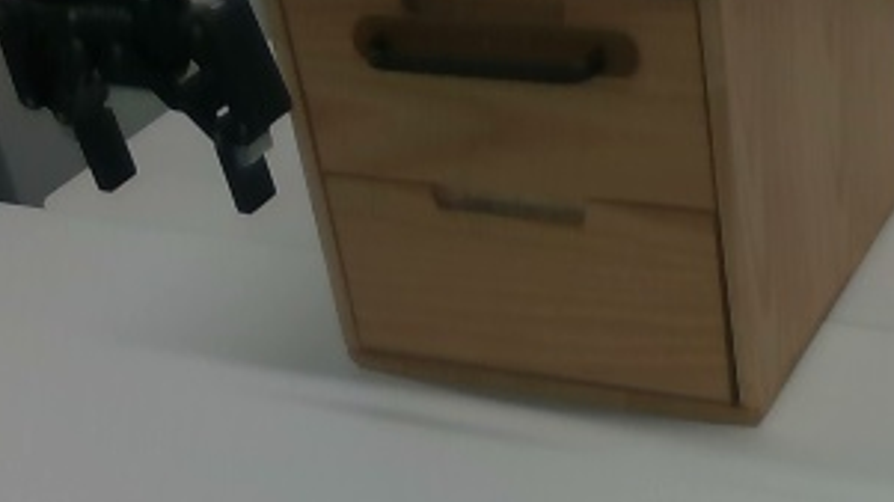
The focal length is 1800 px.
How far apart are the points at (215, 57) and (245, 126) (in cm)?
3.3
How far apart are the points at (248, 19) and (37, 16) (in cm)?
11.9
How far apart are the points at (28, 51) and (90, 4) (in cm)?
9.1
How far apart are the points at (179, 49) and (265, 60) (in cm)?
3.9
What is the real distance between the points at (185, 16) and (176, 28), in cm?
0.8
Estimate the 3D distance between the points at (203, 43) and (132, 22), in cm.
4.1
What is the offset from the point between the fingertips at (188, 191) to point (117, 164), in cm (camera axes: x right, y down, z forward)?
-3.9, -1.5, 1.7
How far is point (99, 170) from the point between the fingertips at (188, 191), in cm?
4.7
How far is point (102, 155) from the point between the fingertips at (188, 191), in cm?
4.8
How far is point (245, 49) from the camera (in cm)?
78.9
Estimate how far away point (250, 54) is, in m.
0.79
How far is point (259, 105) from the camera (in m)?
0.80
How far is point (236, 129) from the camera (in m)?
0.81
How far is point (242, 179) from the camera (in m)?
0.83
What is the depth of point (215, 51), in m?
0.78
